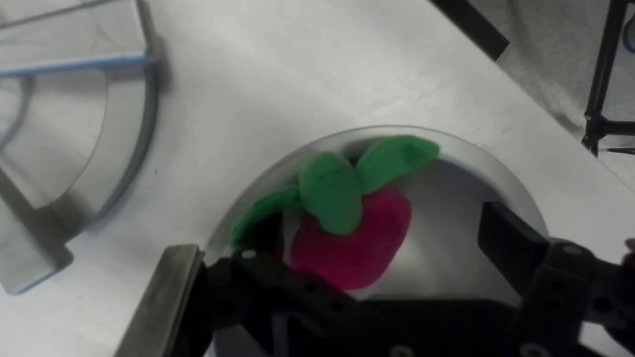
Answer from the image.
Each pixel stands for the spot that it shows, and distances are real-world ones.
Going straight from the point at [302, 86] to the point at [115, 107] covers 0.072 meters.
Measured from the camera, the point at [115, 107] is 0.128 meters away.
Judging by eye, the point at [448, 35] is 0.164 meters from the camera.
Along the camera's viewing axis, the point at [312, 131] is 0.160 meters out.
